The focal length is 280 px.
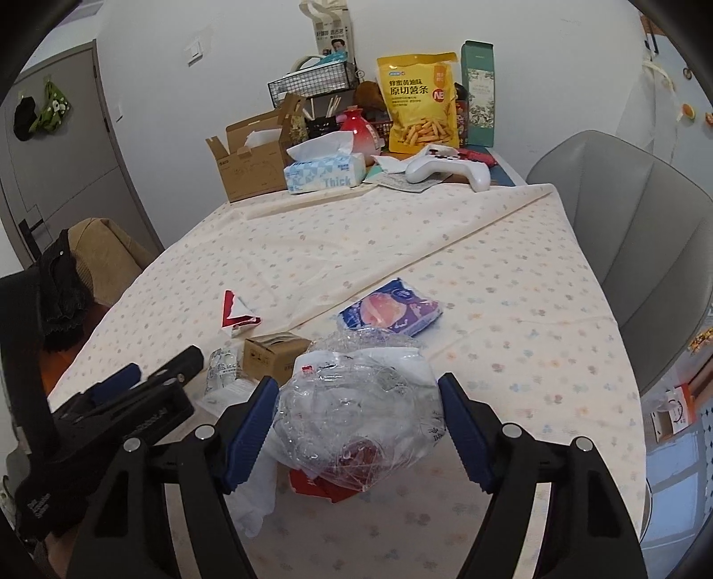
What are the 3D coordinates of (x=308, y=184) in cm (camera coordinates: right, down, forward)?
(-8.9, -22.4, 46.6)

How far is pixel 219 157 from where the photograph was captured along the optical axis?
49.8 centimetres

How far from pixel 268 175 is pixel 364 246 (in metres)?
0.34

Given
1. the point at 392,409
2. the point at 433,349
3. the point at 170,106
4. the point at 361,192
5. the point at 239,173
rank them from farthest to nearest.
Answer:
the point at 170,106 → the point at 239,173 → the point at 361,192 → the point at 433,349 → the point at 392,409

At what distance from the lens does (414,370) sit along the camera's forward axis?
0.399 feet

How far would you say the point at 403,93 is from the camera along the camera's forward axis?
1.734 feet

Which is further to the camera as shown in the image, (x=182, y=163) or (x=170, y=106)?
(x=182, y=163)

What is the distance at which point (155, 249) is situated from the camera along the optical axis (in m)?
1.49

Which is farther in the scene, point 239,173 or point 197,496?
point 239,173

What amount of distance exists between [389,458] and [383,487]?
0.221 ft

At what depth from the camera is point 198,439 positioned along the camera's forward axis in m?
0.07

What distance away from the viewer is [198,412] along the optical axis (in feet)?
0.61

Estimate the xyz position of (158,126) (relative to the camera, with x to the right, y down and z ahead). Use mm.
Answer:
(-993, -900, 873)

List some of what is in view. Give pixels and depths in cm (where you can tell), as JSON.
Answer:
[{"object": "small brown cardboard box", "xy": [275, 356], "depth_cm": 16.5}, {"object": "blue-and-purple snack packet", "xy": [389, 313], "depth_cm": 21.0}, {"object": "crumpled white tissue", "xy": [252, 495]}, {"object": "red paper scrap", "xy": [325, 487], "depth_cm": 12.7}, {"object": "crumpled clear plastic wrapper", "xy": [356, 414]}, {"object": "flower-dotted tablecloth", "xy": [512, 285], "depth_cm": 24.0}]

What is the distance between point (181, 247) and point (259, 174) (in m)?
0.22

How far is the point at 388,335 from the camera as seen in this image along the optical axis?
0.15 meters

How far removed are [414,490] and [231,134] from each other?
2.345 ft

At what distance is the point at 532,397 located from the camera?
0.520 ft
